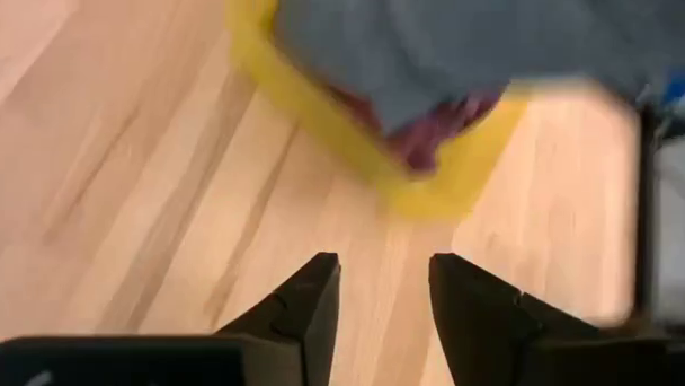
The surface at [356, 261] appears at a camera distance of 13 inches.
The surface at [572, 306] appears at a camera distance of 17 inches.
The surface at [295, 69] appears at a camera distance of 11 inches.
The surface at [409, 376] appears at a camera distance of 13 inches.
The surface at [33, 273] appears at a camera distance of 9 inches.
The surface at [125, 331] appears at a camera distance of 10 inches.
